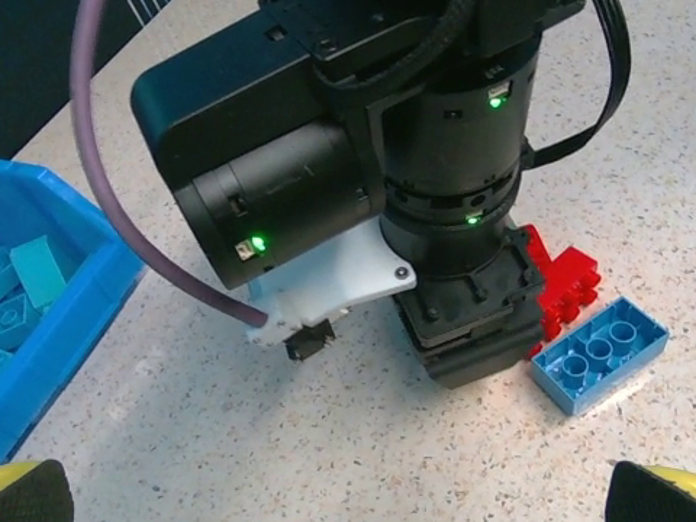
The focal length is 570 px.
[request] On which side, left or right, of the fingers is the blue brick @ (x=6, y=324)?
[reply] left
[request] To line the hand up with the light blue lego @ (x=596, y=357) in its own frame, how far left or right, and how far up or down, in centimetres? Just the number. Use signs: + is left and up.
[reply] -13.4, -9.2
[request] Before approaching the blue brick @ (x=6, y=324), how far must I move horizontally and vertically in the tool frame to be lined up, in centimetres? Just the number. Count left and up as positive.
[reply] 25.3, -14.5
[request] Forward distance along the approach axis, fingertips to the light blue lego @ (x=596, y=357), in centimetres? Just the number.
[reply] 17.9
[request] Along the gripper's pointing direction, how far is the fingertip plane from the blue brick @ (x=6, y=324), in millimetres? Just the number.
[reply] 294
